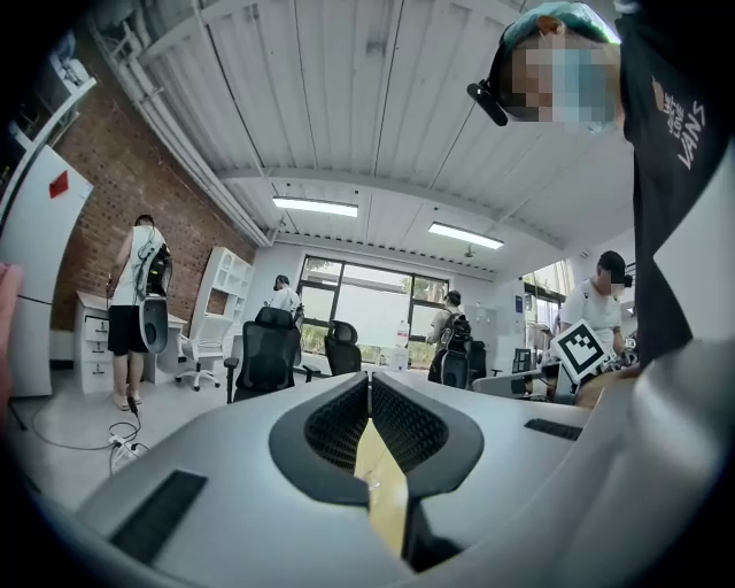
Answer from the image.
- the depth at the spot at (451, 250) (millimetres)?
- Approximately 3585 millimetres.
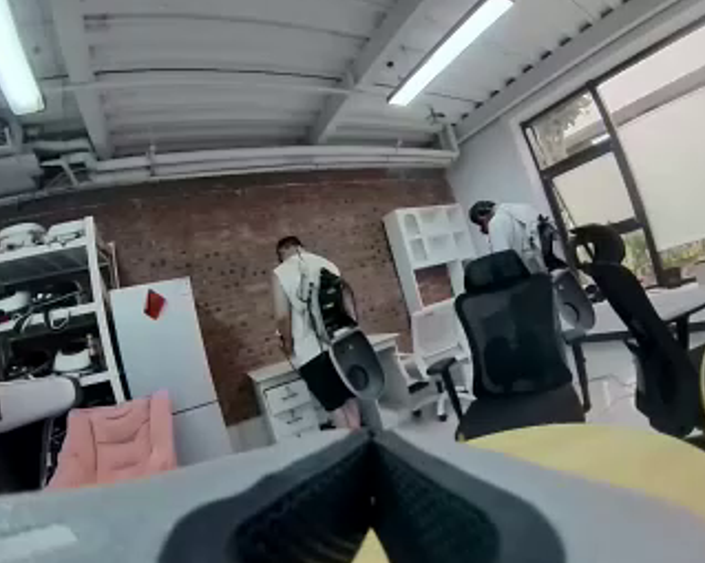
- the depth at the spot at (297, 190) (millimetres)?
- Approximately 3468 millimetres.
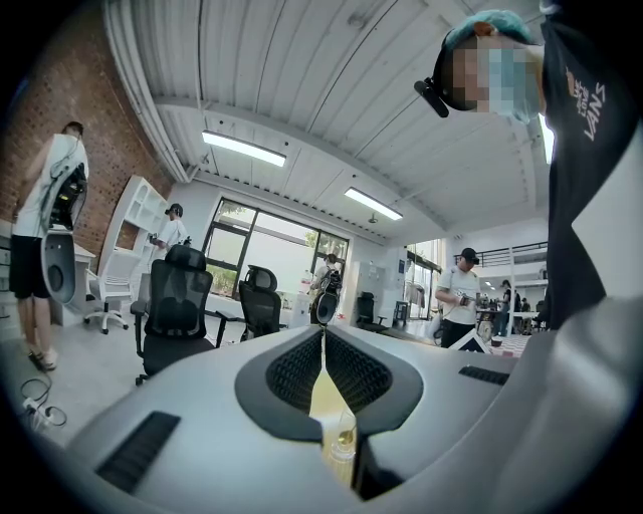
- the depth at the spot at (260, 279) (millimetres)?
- Approximately 1084 millimetres.
